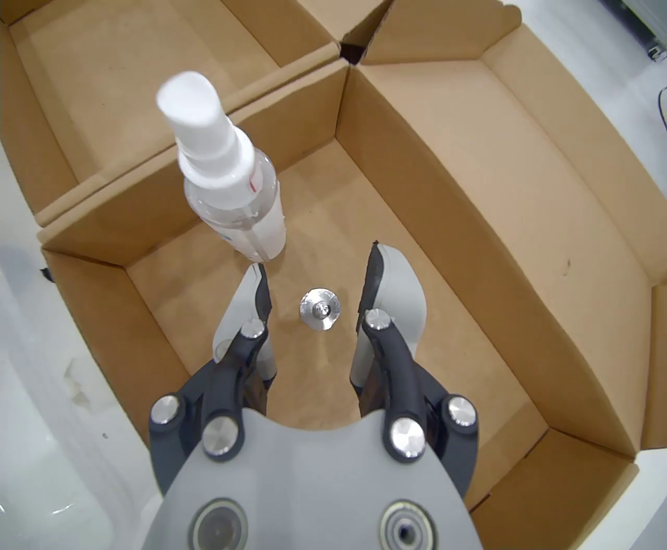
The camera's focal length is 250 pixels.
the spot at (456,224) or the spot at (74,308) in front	the spot at (74,308)
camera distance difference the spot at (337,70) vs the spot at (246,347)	7.3 cm
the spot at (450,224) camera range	17.2 cm
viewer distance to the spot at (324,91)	16.5 cm
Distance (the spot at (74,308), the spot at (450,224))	22.9 cm
